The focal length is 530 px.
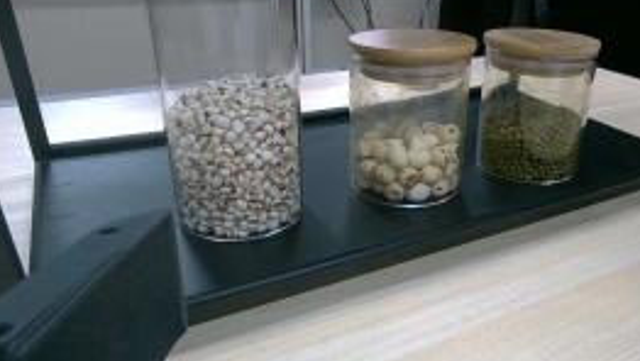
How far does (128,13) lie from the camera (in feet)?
5.815

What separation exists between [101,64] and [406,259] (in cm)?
174.1

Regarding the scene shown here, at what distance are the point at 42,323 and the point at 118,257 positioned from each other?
1.6cm

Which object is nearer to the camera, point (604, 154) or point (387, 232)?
point (387, 232)

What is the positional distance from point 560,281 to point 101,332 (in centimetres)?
22.7

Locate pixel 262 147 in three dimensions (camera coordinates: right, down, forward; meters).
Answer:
(-0.026, -0.015, 0.253)

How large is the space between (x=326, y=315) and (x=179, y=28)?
13.6 cm

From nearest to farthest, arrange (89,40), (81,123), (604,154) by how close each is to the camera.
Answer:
(604,154)
(81,123)
(89,40)

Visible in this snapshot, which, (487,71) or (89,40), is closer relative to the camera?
(487,71)

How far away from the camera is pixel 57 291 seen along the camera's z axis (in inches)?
2.79

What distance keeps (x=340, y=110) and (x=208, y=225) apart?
21.1 cm

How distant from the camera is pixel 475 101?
49.2cm

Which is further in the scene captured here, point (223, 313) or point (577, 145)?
point (577, 145)

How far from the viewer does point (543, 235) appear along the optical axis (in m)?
0.287

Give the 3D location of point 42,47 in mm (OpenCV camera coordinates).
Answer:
(-817, -397, 1708)

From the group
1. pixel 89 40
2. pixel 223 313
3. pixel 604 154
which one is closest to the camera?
pixel 223 313

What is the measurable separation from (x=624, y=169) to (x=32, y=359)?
1.240 ft

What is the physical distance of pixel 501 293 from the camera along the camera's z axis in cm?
23.9

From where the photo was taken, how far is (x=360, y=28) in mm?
2132

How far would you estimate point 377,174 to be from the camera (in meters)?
0.305

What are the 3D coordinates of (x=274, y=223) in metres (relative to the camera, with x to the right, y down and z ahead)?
(-0.022, 0.022, 0.274)

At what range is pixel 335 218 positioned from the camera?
29.5cm

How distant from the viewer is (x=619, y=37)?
1.096 meters
